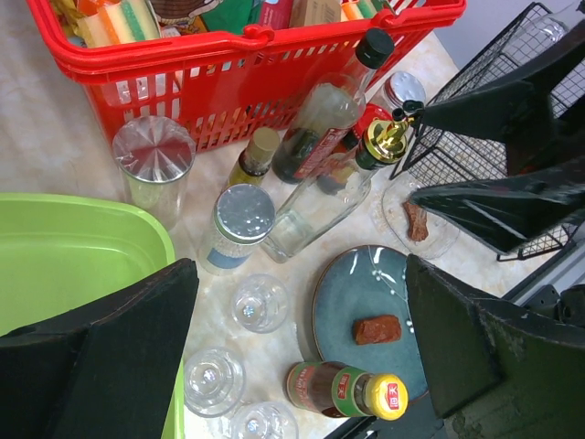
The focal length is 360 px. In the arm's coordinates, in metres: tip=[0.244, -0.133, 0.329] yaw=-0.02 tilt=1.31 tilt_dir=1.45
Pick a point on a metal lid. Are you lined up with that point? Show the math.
Metal lid: pixel (154, 148)
Going straight down, the gripper lands at: (210, 340)
Offset right in the picture ≈ -0.083 m
Offset up in the picture ≈ 0.142 m
Picture right, in the arm's axes = (cos(yaw), sin(yaw)) = (cos(-0.02), sin(-0.02)) = (1.000, -0.020)
Picture up, in the arm's axes = (-sin(yaw), cos(yaw)) = (0.020, 1.000)
Move = offset right * picture right + offset up * picture up = -0.083 * (1.000, -0.020) + 0.142 * (0.020, 1.000) = (-0.080, 0.144) m
Target = tip + move = (0.244, -0.133) + (-0.080, 0.144) = (0.164, 0.011) m
Distance to move = sqrt((-0.080)^2 + 0.144^2) = 0.165 m
Lined up (within 0.02 m)? 0.165 >= 0.02, so no
